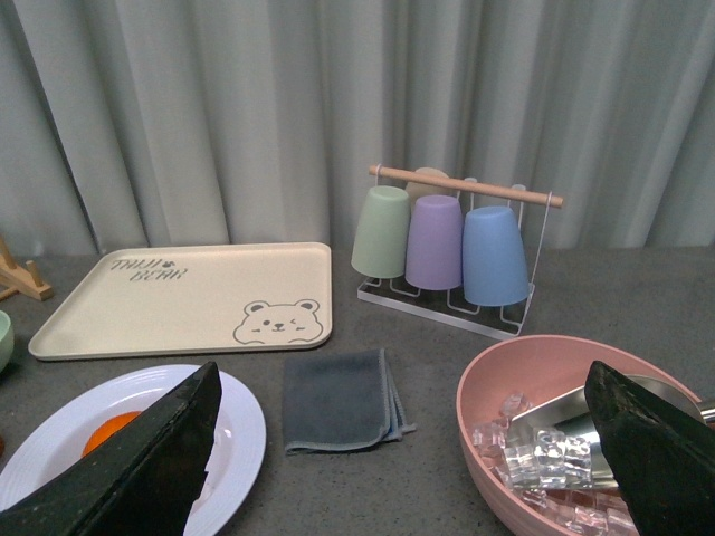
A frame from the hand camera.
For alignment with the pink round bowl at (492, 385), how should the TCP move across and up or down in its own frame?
right 12 cm; down 23 cm
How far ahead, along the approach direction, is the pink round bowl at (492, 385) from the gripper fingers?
23 cm
